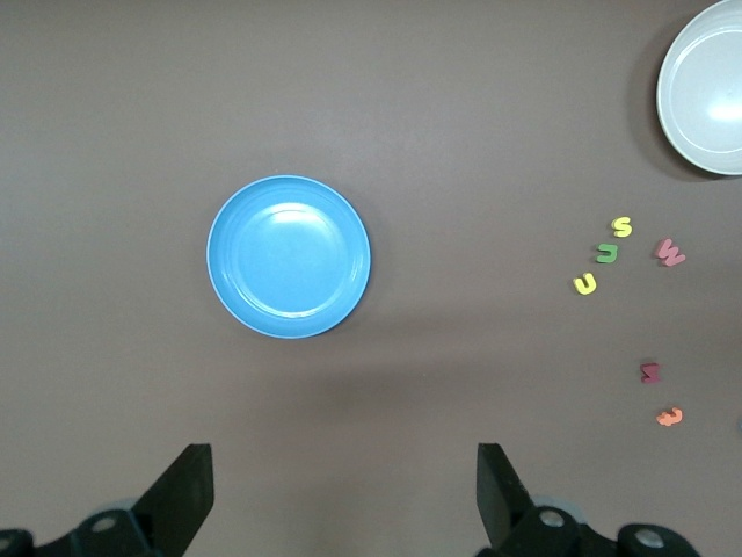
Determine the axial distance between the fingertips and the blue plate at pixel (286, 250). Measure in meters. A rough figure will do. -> 0.40 meters.
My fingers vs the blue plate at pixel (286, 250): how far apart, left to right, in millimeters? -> 99 millimeters left.
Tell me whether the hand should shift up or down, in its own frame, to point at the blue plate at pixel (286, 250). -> Up.
